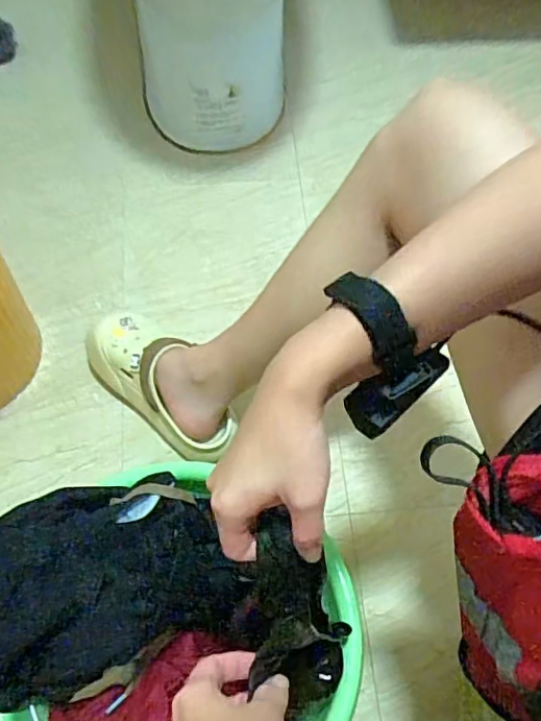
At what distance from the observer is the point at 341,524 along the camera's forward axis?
75.0 cm

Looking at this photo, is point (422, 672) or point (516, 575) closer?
point (516, 575)

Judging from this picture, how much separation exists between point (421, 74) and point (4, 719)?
46.71 inches

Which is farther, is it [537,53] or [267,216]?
[537,53]

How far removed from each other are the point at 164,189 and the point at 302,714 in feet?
2.666

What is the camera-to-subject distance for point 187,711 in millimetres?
275

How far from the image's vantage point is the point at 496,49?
1165 mm

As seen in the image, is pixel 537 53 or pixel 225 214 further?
pixel 537 53

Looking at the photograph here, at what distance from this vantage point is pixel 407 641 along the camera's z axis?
2.204 ft

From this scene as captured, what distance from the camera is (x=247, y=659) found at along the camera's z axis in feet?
1.127

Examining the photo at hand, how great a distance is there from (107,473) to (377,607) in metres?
0.387

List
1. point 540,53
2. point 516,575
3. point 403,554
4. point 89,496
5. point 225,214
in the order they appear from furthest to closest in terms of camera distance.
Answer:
1. point 540,53
2. point 225,214
3. point 403,554
4. point 89,496
5. point 516,575

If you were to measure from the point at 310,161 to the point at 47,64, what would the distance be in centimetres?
52.3

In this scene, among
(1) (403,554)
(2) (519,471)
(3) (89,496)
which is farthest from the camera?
(1) (403,554)

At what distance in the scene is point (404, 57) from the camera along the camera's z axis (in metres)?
1.167

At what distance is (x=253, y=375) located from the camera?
720mm

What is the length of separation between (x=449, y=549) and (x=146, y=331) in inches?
19.28

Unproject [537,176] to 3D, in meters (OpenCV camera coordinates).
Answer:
(0.144, -0.095, 0.332)

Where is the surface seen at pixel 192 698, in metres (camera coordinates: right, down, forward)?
(-0.040, 0.175, 0.284)

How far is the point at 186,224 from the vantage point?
0.992 meters

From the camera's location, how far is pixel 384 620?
0.680 metres

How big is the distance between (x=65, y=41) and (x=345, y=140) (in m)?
0.598

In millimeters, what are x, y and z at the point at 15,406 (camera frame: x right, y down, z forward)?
(-350, 68, 814)
